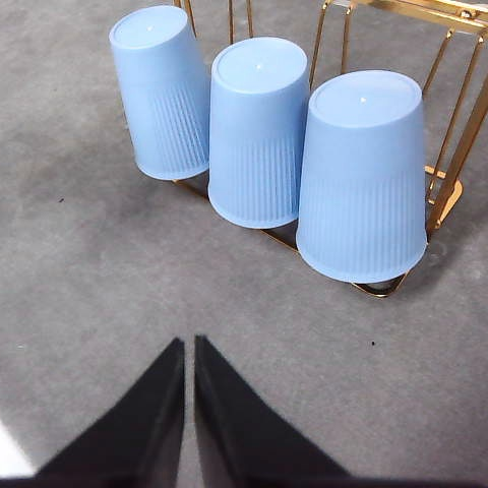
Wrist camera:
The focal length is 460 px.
How long does the cup near (360,233) measure from end to end?
125 millimeters
Checking: how far is the cup near (360,233) from my camera right now?
267 millimeters
